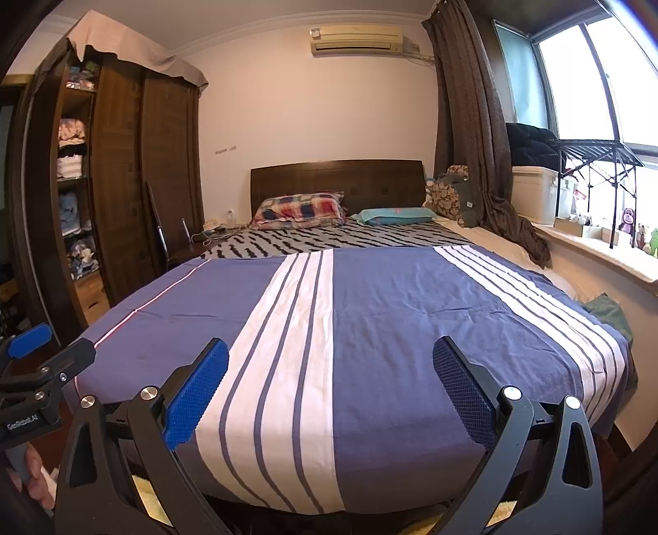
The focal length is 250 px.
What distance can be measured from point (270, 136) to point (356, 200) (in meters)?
0.965

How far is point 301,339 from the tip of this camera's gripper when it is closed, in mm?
370

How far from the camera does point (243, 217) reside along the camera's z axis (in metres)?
2.209

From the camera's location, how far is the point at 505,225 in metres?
1.142

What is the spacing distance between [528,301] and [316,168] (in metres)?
1.871

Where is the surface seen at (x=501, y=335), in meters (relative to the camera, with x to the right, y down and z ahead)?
(0.352, 0.131, 0.416)

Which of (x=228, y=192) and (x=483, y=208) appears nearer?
(x=483, y=208)

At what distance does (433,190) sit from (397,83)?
1.054m

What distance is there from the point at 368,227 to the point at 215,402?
1445 millimetres

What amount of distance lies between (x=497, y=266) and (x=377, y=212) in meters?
1.052

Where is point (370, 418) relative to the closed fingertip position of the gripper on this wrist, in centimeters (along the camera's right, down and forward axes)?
(5.4, 15.7, 15.9)

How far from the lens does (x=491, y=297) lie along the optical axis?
58.5cm

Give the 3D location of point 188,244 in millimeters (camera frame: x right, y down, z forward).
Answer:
(-1158, -221, 1873)

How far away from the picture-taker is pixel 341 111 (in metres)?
1.888

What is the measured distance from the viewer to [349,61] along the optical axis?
5.616 feet

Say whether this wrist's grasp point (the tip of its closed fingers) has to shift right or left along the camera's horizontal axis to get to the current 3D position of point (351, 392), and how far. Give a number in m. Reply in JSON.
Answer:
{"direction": "right", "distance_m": 0.032}

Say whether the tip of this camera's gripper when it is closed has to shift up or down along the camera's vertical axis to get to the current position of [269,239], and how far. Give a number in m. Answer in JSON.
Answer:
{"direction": "up", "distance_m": 0.229}

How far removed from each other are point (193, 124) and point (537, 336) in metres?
2.753

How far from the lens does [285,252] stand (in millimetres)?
1190

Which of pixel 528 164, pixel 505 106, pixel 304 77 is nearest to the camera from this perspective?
pixel 528 164

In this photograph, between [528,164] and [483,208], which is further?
[483,208]

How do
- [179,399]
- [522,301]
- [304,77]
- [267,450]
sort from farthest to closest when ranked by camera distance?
[304,77], [522,301], [267,450], [179,399]

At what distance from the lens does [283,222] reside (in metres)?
1.746

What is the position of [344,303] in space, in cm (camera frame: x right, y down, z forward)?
(3.8, 8.0, 61.6)

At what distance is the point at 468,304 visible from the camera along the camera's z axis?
562 millimetres

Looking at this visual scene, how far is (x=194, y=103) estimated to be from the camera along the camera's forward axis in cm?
181.0

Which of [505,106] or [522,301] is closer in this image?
[522,301]
